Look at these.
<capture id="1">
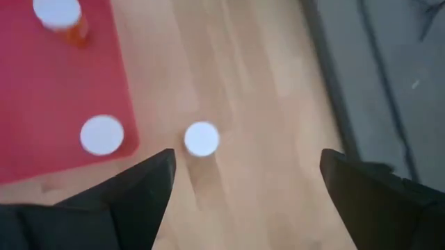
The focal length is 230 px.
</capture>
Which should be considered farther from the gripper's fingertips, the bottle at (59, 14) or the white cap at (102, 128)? The bottle
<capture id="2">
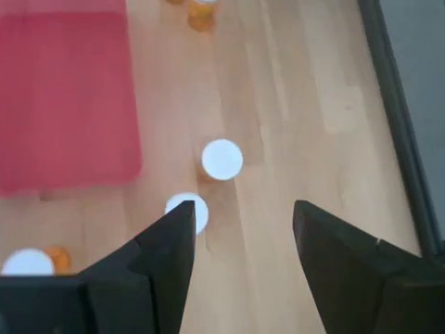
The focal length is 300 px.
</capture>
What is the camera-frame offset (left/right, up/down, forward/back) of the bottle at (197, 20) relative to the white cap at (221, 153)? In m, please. Left: 0.030 m, then up: 0.183 m, then forward: 0.076 m
